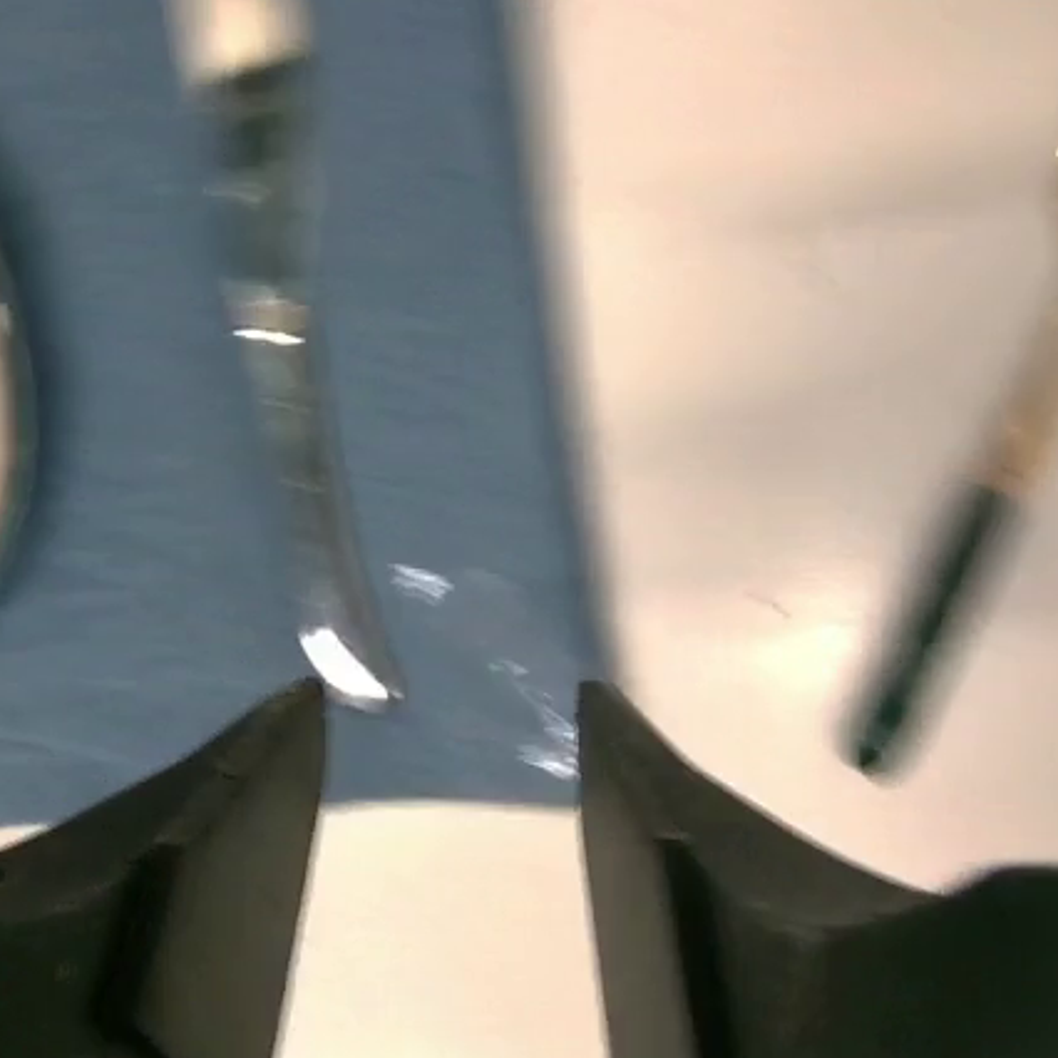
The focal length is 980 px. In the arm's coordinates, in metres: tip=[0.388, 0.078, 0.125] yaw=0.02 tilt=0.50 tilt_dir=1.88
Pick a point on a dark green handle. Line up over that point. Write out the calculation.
Dark green handle: at (947, 589)
Where the gripper would land: (530, 500)
Offset right in the image ~ 0.104 m
Offset up in the image ~ -0.020 m
Image right, in the arm's axes = (cos(yaw), sin(yaw)) = (cos(0.02), sin(0.02)) = (1.000, 0.020)
Image up, in the arm's axes = (-sin(yaw), cos(yaw)) = (-0.020, 1.000)
Move = offset right * image right + offset up * image up = 0.104 * (1.000, 0.020) + (-0.020) * (-0.020, 1.000) = (0.104, -0.018) m
Goal = tip + move = (0.388, 0.078) + (0.104, -0.018) = (0.492, 0.060) m
Distance to move = sqrt(0.104**2 + (-0.018)**2) = 0.106 m
Already lined up (within 0.02 m)? 0.106 >= 0.02, so no
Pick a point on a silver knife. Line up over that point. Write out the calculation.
Silver knife: at (242, 36)
Where the gripper would land: (530, 500)
Offset right in the image ~ -0.063 m
Offset up in the image ~ 0.103 m
Image right, in the arm's axes = (cos(yaw), sin(yaw)) = (cos(0.02), sin(0.02)) = (1.000, 0.020)
Image up, in the arm's axes = (-sin(yaw), cos(yaw)) = (-0.020, 1.000)
Move = offset right * image right + offset up * image up = -0.063 * (1.000, 0.020) + 0.103 * (-0.020, 1.000) = (-0.065, 0.102) m
Goal = tip + move = (0.388, 0.078) + (-0.065, 0.102) = (0.323, 0.180) m
Distance to move = sqrt((-0.065)**2 + 0.102**2) = 0.121 m
Already lined up (within 0.02 m)? 0.121 >= 0.02, so no
